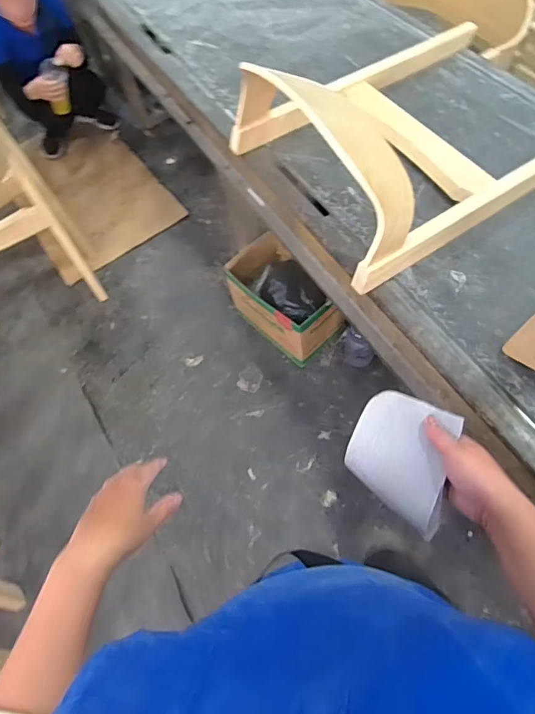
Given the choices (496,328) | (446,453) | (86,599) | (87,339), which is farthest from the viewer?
(87,339)

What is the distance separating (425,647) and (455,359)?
605 mm

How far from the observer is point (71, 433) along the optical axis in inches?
61.73

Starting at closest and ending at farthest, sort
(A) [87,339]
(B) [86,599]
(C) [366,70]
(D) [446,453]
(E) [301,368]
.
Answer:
(B) [86,599], (D) [446,453], (C) [366,70], (E) [301,368], (A) [87,339]

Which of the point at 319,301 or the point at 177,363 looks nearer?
the point at 319,301

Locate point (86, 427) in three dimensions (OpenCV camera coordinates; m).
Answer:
(-0.600, 0.227, 1.572)

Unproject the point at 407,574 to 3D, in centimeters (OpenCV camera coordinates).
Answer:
(22.1, 33.8, 75.6)

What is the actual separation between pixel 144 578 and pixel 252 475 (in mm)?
405

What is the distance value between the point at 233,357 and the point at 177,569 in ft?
2.197

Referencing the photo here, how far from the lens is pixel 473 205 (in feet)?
2.837

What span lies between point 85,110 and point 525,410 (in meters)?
2.159

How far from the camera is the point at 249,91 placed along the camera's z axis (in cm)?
96.5

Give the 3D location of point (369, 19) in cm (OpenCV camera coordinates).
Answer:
(29.4, -97.9, 123.6)

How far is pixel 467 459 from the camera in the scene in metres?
0.503

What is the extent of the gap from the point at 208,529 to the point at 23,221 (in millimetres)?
1151

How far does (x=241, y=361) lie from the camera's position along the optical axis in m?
1.639

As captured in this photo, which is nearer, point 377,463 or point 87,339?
point 377,463

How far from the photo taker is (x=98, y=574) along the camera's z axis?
0.461 metres

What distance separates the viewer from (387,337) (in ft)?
3.440

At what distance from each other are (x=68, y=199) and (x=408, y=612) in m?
2.141

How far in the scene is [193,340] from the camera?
1.702 m

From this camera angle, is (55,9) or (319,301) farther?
(55,9)

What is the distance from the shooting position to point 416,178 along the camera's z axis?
0.966 m
